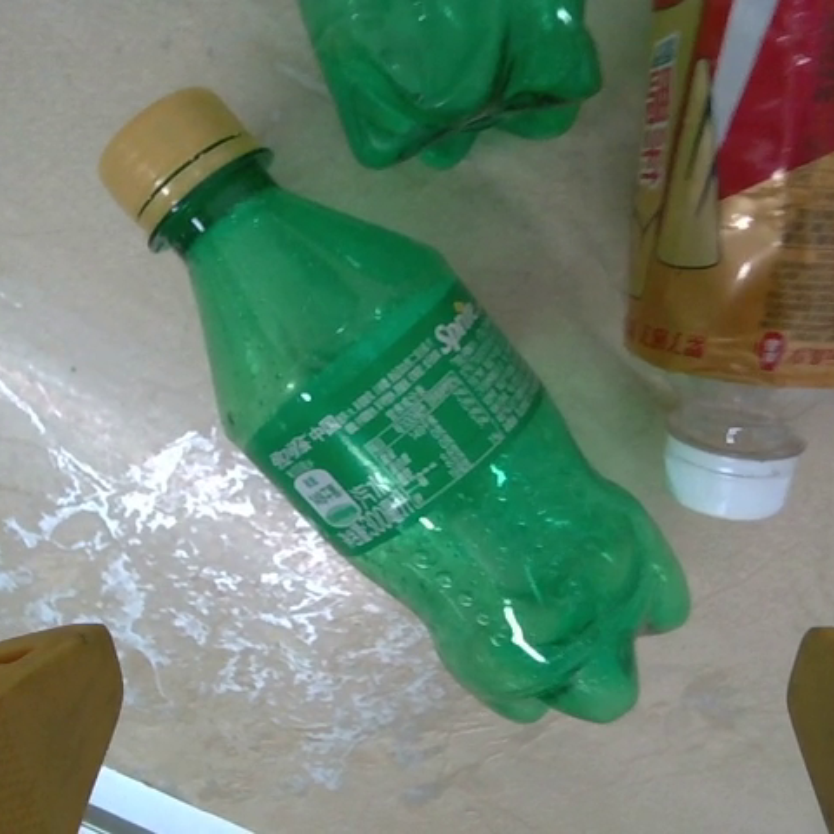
For the slowest grab of the yellow cap at (188, 134), should the gripper parked at the left or right edge of the picture be used? right
Is the claim 'the yellow cap at (188, 134) is not on the left side of the photo' correct? no
